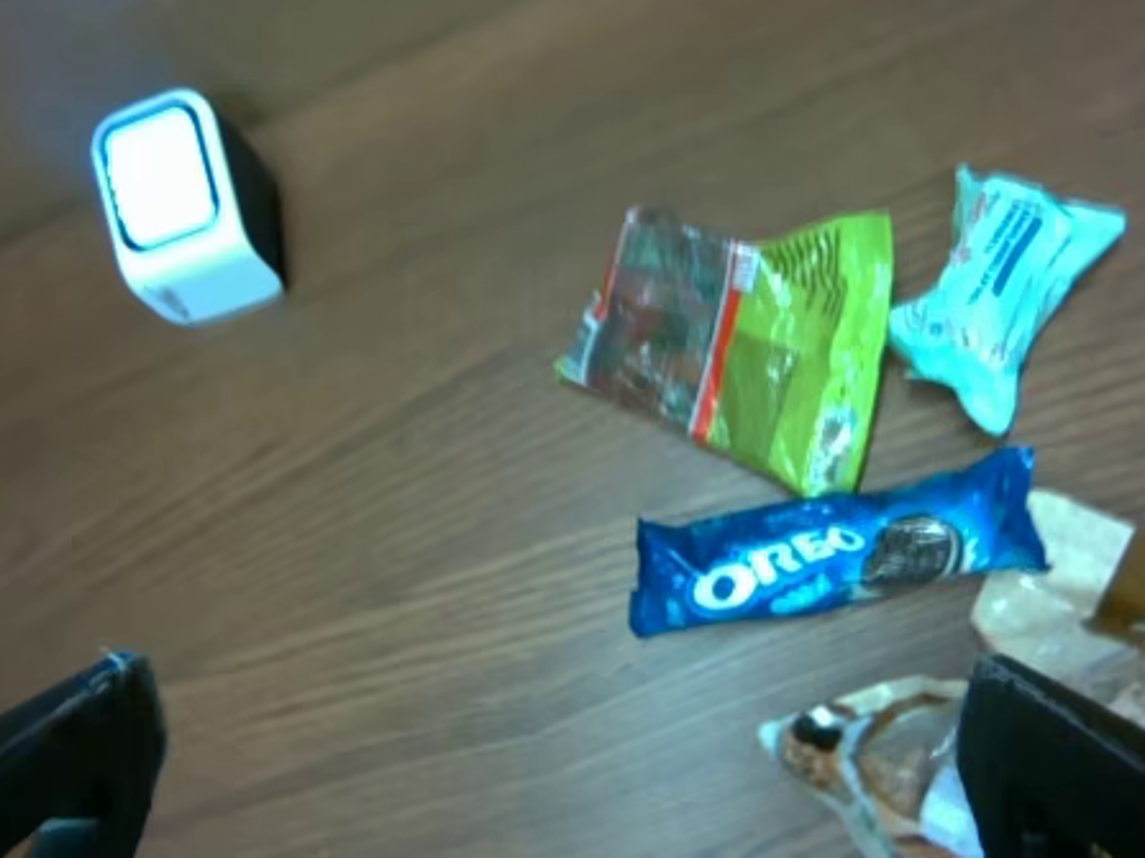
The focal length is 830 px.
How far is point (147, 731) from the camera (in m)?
0.093
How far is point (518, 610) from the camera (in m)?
0.447
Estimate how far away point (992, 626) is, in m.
0.375
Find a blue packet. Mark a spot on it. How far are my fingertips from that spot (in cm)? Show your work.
Where the fingertips would meet: pixel (554, 698), depth ~ 9.5 cm
Blue packet: pixel (805, 554), depth ~ 38.1 cm
Ahead = object depth - fingertip depth = 38.1 - 9.5 = 28.6 cm
Right of the fingertips ~ 11.5 cm
Down from the fingertips ~ 3.9 cm
Straight-line distance = sqrt(ahead**2 + right**2 + down**2) = sqrt(28.6**2 + 11.5**2 + 3.9**2) = 31.1 cm
